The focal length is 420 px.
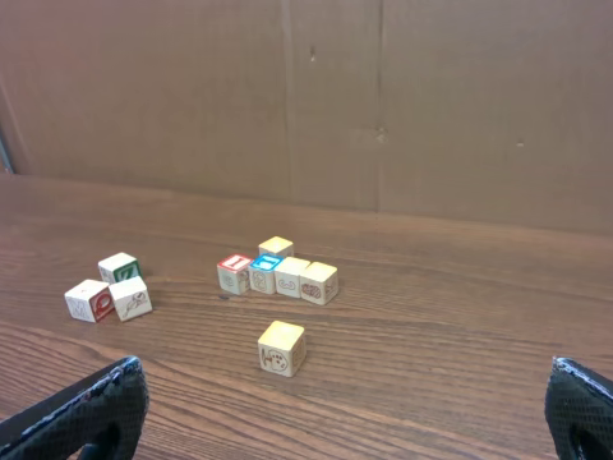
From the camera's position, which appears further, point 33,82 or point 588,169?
point 33,82

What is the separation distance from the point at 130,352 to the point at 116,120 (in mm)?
534

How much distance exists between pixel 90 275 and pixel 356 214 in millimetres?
366

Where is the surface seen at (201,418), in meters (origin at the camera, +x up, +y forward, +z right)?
(-0.140, 0.316, -0.078)

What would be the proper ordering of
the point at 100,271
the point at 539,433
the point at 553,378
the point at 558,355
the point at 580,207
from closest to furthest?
the point at 553,378, the point at 539,433, the point at 558,355, the point at 100,271, the point at 580,207

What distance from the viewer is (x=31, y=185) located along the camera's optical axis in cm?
85.3

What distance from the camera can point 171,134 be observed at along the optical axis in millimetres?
742

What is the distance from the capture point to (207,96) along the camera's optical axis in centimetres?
68.1

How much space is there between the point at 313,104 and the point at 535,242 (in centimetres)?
36.6

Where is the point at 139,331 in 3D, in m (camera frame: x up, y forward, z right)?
(-0.098, 0.415, -0.160)

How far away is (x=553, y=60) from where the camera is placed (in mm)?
468

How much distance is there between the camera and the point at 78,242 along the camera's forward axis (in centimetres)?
60.9

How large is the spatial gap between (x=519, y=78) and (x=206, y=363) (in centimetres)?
48.0

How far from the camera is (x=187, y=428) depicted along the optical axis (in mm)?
309

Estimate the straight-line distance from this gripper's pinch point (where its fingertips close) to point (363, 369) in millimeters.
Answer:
268

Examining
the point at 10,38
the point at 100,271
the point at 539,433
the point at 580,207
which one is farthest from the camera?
the point at 10,38

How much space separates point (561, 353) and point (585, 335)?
0.040 meters

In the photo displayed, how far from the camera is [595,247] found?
1.636 ft

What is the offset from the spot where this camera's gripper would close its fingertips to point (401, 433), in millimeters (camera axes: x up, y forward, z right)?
(-110, 193, 59)

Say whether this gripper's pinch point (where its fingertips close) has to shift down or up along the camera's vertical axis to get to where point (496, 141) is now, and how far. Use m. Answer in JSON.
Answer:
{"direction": "up", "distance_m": 0.153}

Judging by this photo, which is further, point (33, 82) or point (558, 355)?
point (33, 82)

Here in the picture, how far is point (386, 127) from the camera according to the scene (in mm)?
581

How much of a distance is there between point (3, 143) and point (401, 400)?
1.015 meters

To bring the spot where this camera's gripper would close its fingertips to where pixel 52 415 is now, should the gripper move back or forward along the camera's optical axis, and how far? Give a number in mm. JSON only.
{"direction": "back", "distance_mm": 24}

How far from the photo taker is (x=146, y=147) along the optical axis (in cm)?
78.0

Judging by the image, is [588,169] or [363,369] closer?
[363,369]

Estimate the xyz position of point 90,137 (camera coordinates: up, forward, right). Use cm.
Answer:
(17.8, 83.0, -41.3)
